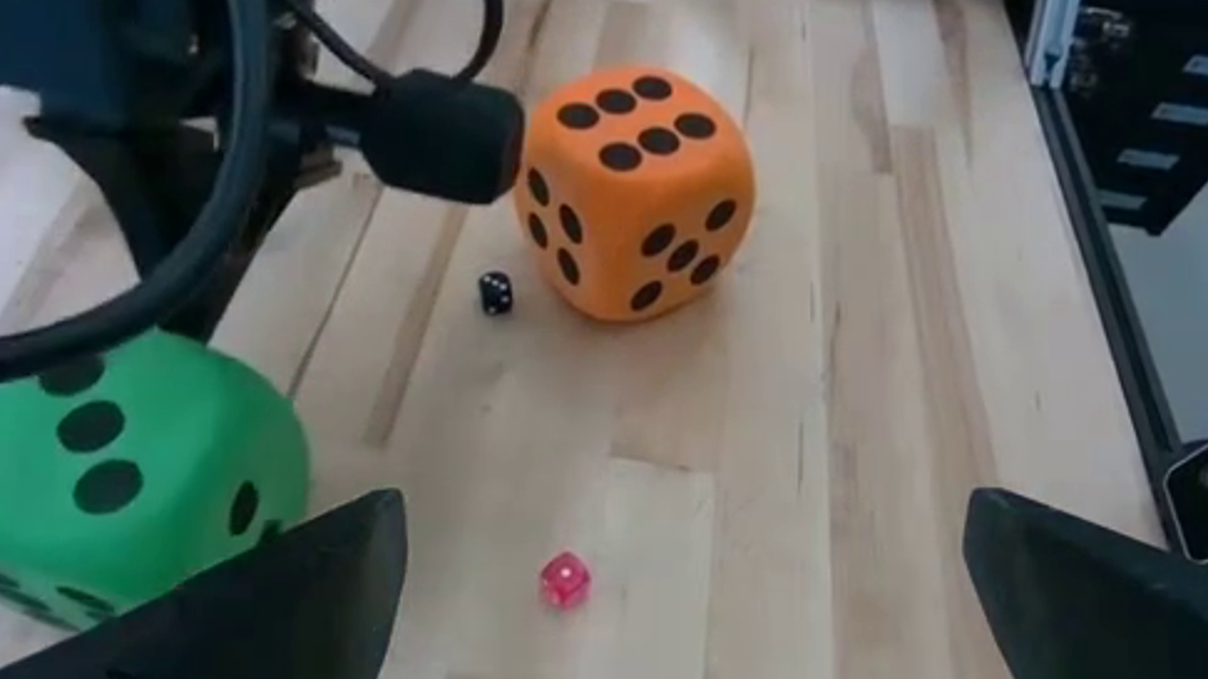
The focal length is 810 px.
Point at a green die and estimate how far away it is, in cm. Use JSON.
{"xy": [118, 471], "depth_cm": 21.7}
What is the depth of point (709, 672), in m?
0.279
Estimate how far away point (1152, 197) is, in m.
0.679
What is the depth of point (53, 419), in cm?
22.4
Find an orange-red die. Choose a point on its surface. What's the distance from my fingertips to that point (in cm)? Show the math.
Where the fingertips would meet: pixel (693, 518), depth ≈ 11.0 cm
Orange-red die: pixel (637, 192), depth ≈ 30.5 cm
Forward = object depth − fingertip depth = 30.5 − 11.0 = 19.5 cm
Right of the fingertips ≈ -0.3 cm
Down from the fingertips ≈ -8.9 cm
Distance = √(forward² + right² + down²) = √(19.5² + (-0.3)² + (-8.9)²) = 21.4 cm
